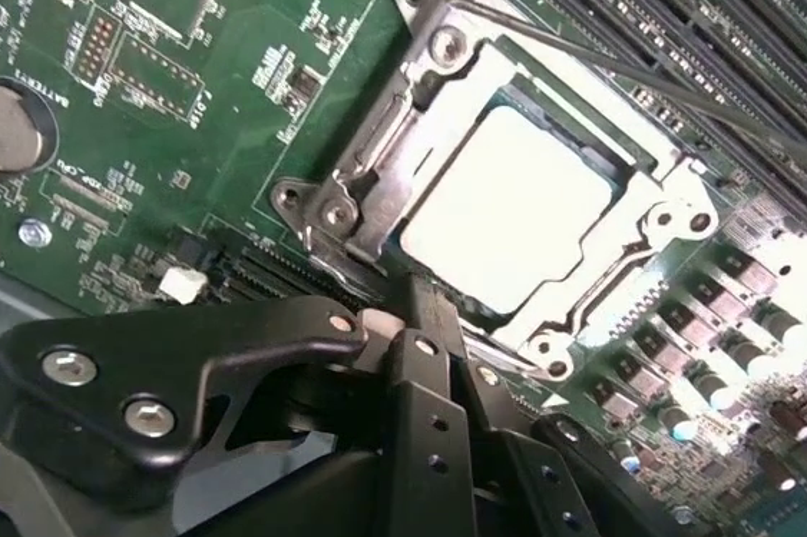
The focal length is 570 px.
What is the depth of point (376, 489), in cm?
8.0
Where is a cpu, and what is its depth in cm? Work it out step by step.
Pixel: (518, 205)
Opposite edges: (458, 288), (563, 145)
Span in the image = sqrt((563 - 458)**2 + (288 - 145)**2) = 177 px
True span ~ 4.4 cm
Depth = focal length * true span / span in the image = 570 * 4.4 / 177 = 14.2 cm
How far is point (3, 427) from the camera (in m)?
0.068
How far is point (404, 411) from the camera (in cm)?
9.1
